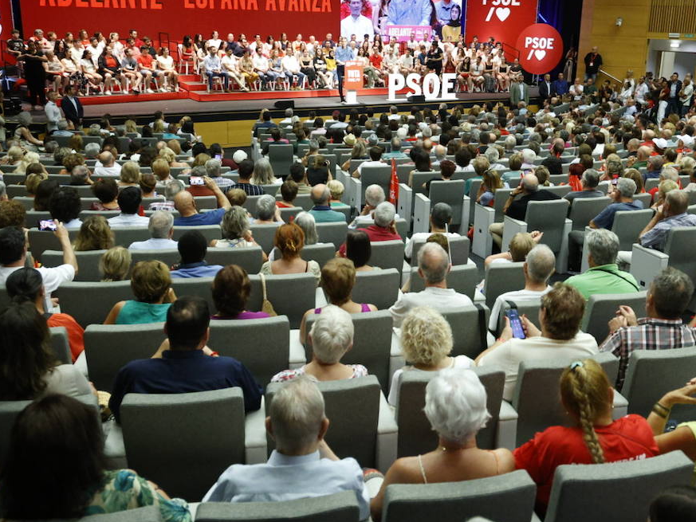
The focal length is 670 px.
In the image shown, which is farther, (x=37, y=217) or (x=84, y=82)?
(x=84, y=82)

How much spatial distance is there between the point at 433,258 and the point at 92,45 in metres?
13.7

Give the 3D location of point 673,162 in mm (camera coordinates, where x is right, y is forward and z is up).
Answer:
(4117, 8228, 1247)

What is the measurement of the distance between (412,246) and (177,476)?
2989mm

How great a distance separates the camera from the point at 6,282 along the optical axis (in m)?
3.16

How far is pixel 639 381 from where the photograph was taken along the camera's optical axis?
2829 mm

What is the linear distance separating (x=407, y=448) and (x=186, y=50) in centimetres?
1524

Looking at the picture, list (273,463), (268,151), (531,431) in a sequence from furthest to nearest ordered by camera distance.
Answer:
1. (268,151)
2. (531,431)
3. (273,463)

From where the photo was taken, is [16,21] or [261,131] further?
[16,21]

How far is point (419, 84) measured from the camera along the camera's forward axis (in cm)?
1697

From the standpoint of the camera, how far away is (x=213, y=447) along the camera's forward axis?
2537 millimetres

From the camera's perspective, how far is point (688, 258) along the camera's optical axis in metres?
4.81

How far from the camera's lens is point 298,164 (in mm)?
6536

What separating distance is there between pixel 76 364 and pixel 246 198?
2.95 m

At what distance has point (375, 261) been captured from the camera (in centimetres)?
472

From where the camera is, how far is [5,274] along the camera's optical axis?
3777 millimetres

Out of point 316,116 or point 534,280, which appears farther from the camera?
point 316,116

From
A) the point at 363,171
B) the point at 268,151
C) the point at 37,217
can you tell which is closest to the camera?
the point at 37,217

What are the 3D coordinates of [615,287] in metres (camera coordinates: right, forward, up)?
(1.50, 3.70, -0.15)

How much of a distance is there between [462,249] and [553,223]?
1.41 meters

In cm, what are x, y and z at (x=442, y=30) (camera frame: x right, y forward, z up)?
(288, 1994, 700)

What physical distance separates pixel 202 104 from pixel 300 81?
3.45 metres

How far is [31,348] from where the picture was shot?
8.21 ft
